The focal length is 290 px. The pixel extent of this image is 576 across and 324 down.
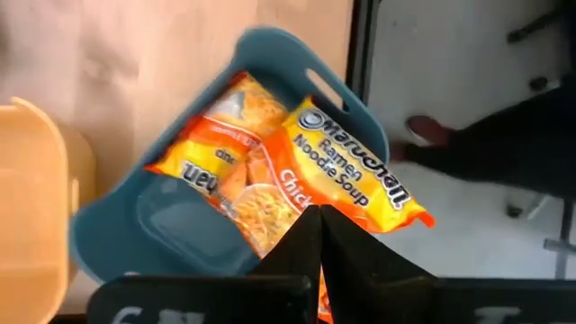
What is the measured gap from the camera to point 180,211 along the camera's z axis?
10.34 inches

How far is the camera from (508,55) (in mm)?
1351

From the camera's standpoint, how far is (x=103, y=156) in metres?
0.246

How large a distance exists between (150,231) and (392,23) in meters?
1.247

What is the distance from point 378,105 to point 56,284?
1154 millimetres

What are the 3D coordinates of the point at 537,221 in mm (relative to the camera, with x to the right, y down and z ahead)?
(1295, 299, 1511)

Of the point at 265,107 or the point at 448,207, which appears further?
the point at 448,207

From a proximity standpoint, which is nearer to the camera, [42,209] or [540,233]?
[42,209]

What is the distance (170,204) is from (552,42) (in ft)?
6.254

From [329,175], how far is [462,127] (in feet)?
4.414

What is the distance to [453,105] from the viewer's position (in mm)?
1285

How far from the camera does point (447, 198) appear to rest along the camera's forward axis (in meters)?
1.376

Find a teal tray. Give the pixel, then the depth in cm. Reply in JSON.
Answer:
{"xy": [270, 54], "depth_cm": 22.4}

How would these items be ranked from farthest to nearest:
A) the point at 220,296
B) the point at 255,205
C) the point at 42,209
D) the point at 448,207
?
the point at 448,207 → the point at 42,209 → the point at 255,205 → the point at 220,296

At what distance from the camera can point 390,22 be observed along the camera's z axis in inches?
46.38

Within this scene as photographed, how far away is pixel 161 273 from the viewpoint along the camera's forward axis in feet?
0.775

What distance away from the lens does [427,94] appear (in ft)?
4.090

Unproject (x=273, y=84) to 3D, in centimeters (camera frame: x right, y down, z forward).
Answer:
(-1.6, -7.2, 25.8)
